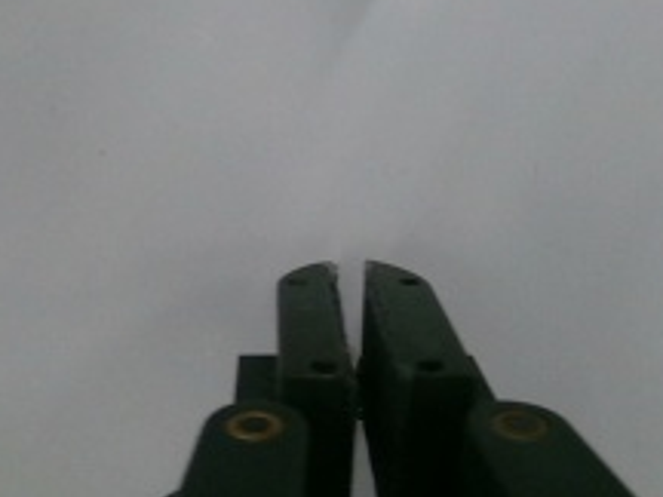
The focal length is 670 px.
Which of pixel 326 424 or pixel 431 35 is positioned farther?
pixel 431 35

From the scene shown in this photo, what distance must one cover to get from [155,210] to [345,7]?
53mm

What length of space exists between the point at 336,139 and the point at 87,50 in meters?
0.051

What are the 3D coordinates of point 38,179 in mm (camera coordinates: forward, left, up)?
(122, 55, 13)

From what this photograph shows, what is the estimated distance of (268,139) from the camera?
0.414 feet

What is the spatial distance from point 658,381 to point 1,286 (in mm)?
122

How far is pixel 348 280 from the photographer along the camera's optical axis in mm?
122

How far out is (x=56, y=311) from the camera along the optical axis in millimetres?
119

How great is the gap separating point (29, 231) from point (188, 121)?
0.119 feet

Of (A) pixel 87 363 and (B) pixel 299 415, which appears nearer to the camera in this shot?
(B) pixel 299 415

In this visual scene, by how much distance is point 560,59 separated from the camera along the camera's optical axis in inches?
5.20

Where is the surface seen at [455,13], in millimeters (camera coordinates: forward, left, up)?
(132, -23, 45)

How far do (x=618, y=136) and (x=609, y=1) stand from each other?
0.027 metres

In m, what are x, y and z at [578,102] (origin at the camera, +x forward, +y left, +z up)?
(0.131, -0.046, 0.027)

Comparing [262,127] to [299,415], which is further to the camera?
[262,127]

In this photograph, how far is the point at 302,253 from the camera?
0.123 m

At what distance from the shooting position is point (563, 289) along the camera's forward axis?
12.5cm

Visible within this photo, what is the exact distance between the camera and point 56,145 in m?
0.123

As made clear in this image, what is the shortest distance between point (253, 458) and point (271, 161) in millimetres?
71

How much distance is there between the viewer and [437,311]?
3.52 inches

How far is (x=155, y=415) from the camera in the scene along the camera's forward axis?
0.385 feet
